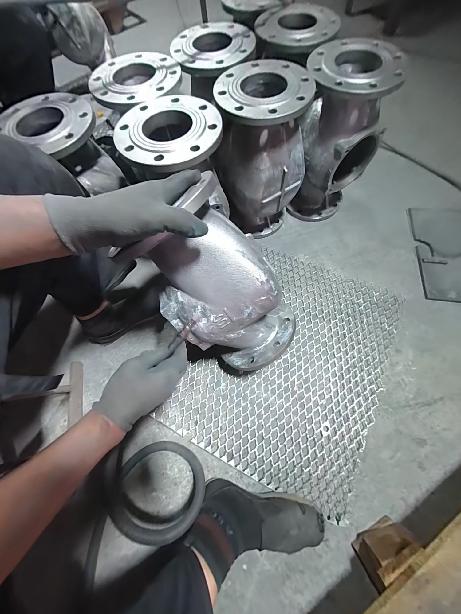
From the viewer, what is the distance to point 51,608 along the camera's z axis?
0.424 metres

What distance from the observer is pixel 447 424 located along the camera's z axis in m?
0.537

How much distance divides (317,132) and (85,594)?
1.184m

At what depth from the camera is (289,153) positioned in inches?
20.64

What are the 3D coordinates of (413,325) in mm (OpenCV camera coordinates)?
(526, 53, 619)

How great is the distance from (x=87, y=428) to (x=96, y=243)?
9.38 inches

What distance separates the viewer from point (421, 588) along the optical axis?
1.146 feet

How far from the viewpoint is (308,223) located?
2.549ft

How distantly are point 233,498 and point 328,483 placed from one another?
0.230 m

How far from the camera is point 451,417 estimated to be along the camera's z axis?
1.780 ft

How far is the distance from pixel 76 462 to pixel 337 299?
2.249 ft

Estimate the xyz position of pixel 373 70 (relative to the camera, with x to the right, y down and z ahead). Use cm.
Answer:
(30.7, -50.7, 46.1)

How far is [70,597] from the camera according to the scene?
43.9 centimetres

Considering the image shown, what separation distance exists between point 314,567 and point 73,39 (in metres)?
1.947

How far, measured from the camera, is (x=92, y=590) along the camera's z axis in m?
0.453

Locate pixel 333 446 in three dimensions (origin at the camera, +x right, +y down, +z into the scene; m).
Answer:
(0.254, 0.345, 0.531)

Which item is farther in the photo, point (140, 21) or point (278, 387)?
point (140, 21)

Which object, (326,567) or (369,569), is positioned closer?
(369,569)

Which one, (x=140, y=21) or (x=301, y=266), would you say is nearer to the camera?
(x=301, y=266)

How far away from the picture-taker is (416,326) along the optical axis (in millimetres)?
618

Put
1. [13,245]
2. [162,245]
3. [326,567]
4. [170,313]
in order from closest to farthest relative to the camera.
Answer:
1. [13,245]
2. [162,245]
3. [170,313]
4. [326,567]

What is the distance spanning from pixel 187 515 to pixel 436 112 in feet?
6.096

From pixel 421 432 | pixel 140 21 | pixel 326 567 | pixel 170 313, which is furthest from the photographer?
pixel 140 21
